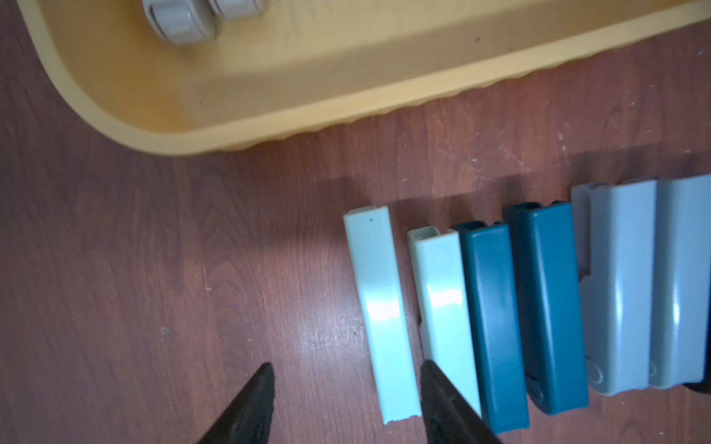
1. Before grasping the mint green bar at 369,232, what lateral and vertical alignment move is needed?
right: 1.0 centimeters / up: 1.6 centimeters
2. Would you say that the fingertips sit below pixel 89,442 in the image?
no
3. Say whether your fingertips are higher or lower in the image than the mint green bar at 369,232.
lower
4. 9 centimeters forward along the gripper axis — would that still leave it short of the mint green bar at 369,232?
no
